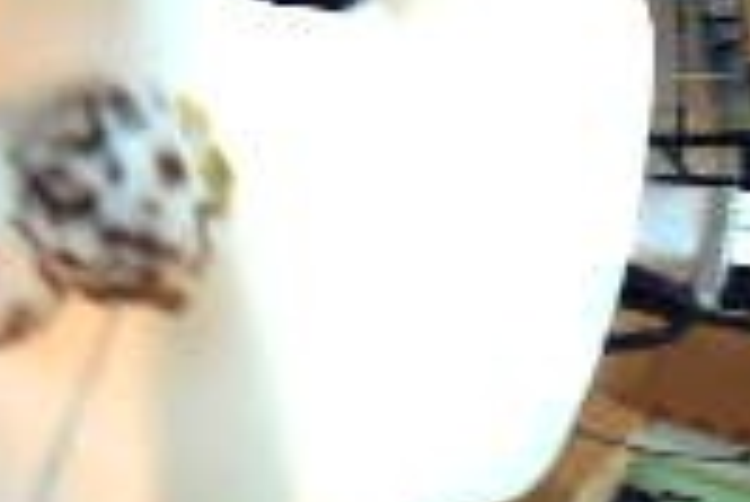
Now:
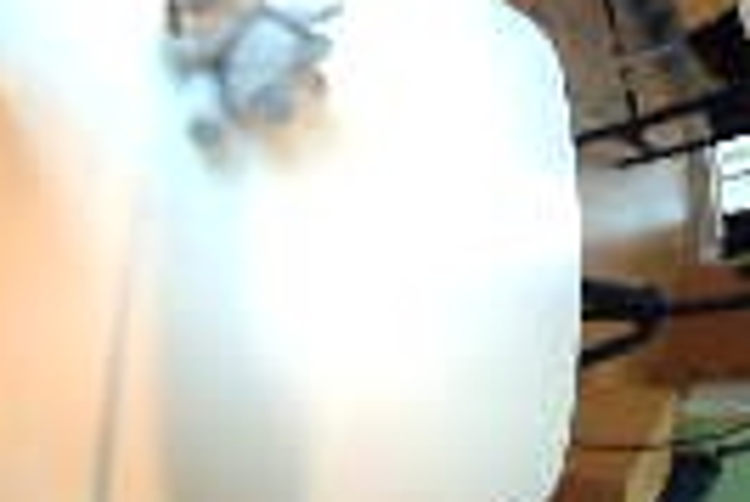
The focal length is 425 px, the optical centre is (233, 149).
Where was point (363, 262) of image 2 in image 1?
[455, 154]
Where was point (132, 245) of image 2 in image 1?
[220, 60]
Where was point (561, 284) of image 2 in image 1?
[611, 250]
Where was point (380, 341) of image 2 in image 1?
[452, 246]
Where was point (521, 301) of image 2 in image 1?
[578, 252]
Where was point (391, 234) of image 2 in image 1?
[486, 134]
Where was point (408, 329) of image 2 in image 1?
[480, 243]
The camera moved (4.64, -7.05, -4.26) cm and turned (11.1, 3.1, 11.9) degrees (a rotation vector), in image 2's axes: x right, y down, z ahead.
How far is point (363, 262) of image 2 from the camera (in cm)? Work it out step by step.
Match in image 1: (455, 154)
Lens distortion: too large to triangulate
Estimated depth ≈ 36.2 cm
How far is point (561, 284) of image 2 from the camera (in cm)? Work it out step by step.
Match in image 1: (611, 250)
Lens distortion: too large to triangulate
Estimated depth ≈ 45.3 cm
